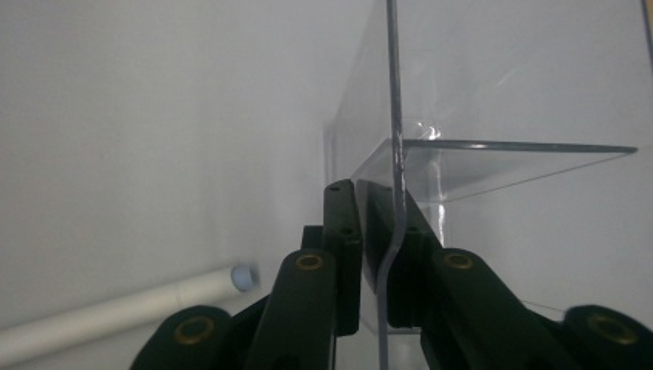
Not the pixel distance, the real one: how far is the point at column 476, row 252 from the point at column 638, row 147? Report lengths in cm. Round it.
15 centimetres
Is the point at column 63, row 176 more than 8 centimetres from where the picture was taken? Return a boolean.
true
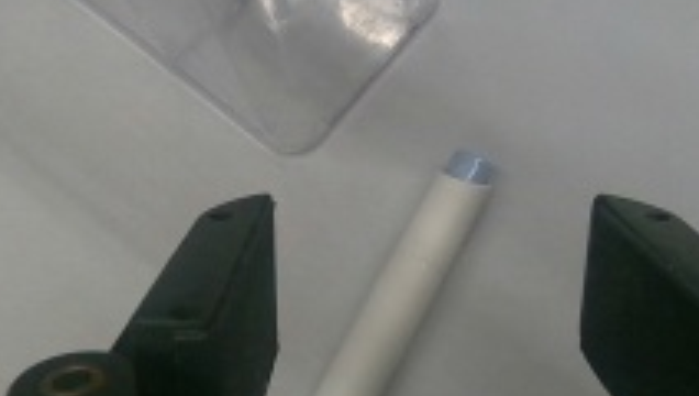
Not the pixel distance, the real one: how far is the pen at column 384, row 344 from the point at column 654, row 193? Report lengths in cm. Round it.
7 centimetres
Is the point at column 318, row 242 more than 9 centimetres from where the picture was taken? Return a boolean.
true
